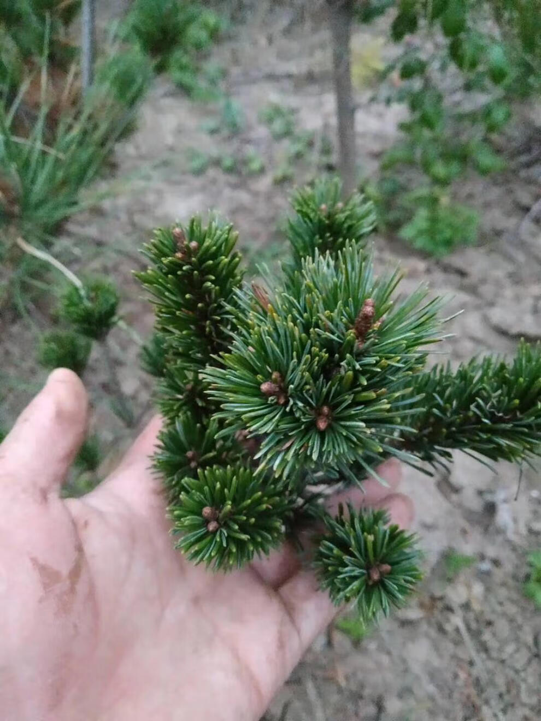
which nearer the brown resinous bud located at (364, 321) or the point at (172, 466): The brown resinous bud located at (364, 321).
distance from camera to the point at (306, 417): 27.7 centimetres.
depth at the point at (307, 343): 27.5 centimetres.
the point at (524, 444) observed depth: 31.4 centimetres.
